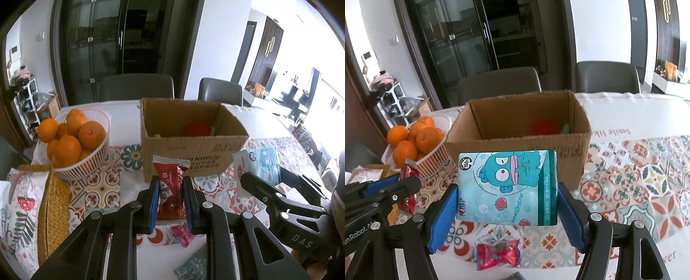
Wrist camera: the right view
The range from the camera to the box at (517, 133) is 15.4 inches.
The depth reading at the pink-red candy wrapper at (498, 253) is 8.2 inches.
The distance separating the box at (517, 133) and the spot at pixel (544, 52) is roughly 53.7 inches.
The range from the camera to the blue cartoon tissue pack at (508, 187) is 4.0 inches.
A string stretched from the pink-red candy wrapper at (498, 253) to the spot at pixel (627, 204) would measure 10.3 inches.
